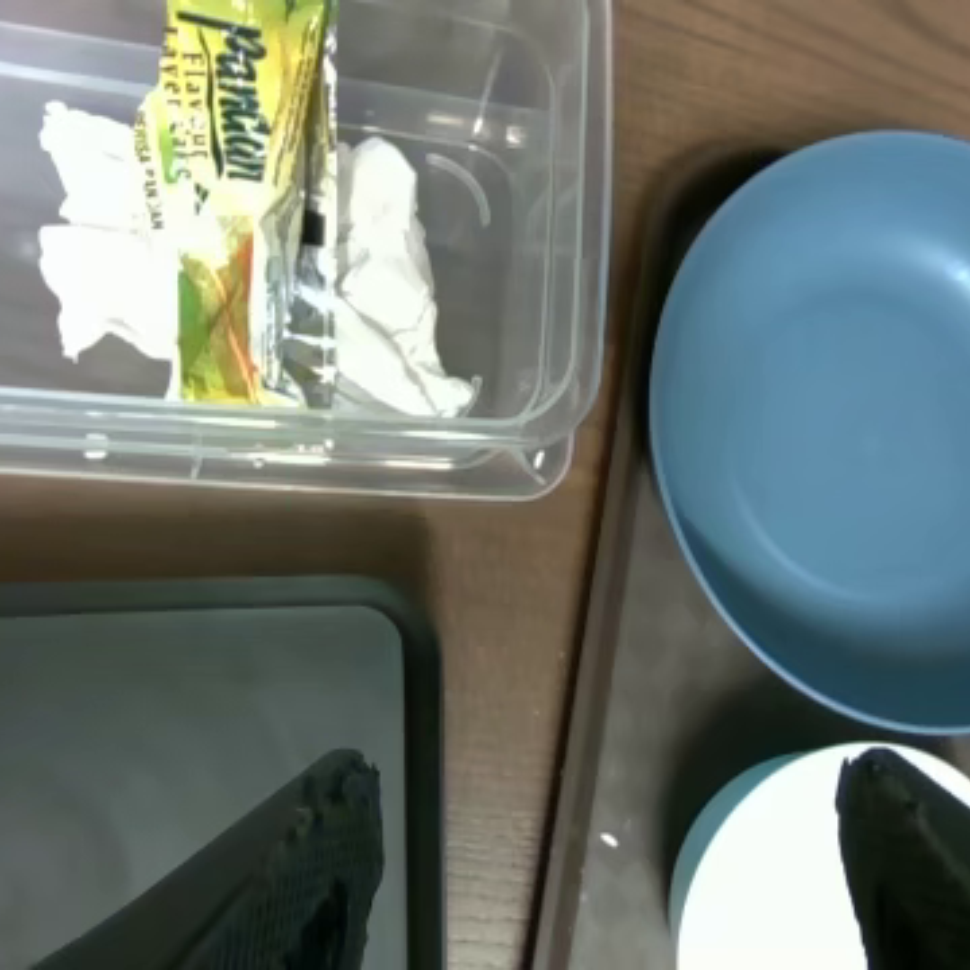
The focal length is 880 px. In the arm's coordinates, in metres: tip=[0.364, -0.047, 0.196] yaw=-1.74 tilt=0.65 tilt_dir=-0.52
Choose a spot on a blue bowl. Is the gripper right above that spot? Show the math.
Blue bowl: at (925, 435)
Going straight down, the gripper lands at: (444, 675)
Gap right in the image ≈ 0.180 m
Gap up in the image ≈ 0.090 m
Image right, in the arm's axes = (cos(yaw), sin(yaw)) = (cos(-1.74), sin(-1.74)) = (-0.168, -0.986)
Image up, in the arm's axes = (-sin(yaw), cos(yaw)) = (0.986, -0.168)
Move = gap right × image right + gap up × image up = 0.180 × (-0.168, -0.986) + 0.090 × (0.986, -0.168) = (0.058, -0.193) m
Target = tip + move = (0.364, -0.047) + (0.058, -0.193) = (0.422, -0.240) m
Length of the move = √(0.058² + (-0.193)²) = 0.202 m
Lined up (within 0.02 m)? 0.202 ≥ 0.02, so no
